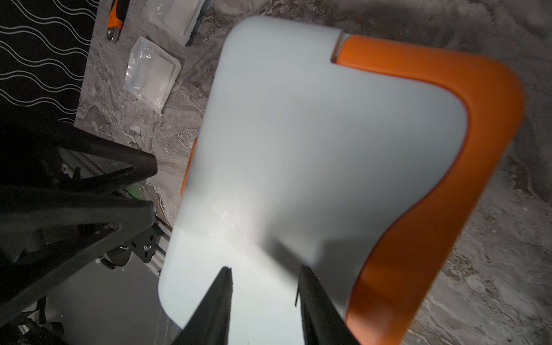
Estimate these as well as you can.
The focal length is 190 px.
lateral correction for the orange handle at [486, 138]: right
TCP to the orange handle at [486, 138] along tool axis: 0.013 m
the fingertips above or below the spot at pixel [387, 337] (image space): above
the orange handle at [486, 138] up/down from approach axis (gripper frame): up: 0.063 m
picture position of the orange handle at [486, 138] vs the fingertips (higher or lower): higher
